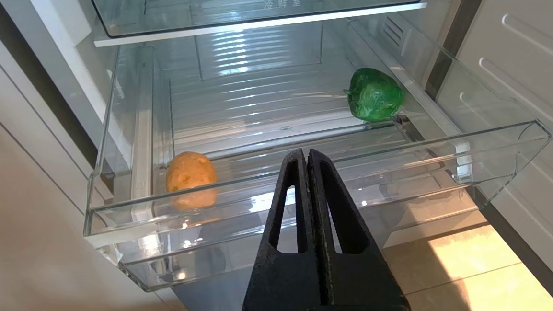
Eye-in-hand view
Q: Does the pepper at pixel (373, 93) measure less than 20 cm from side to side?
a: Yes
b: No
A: a: Yes
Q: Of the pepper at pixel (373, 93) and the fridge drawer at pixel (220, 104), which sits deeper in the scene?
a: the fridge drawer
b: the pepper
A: a: the fridge drawer
